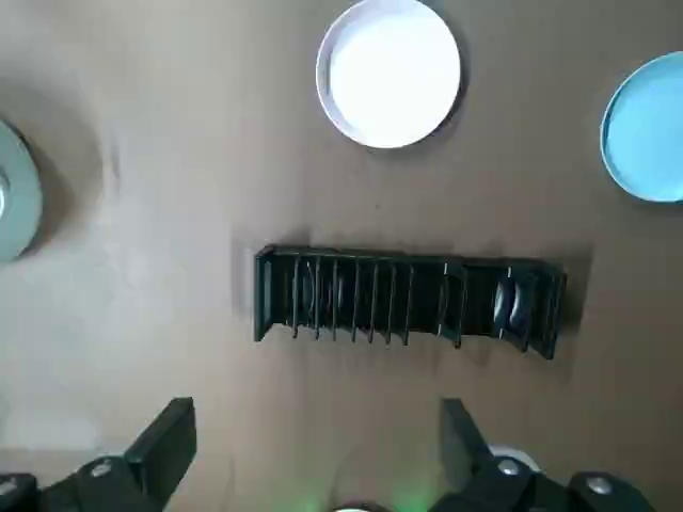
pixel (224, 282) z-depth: 0.614 meters
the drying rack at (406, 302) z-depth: 0.569 meters
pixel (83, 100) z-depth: 0.568 meters
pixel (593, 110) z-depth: 0.538 meters
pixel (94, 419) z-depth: 0.676 meters
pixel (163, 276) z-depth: 0.617 meters
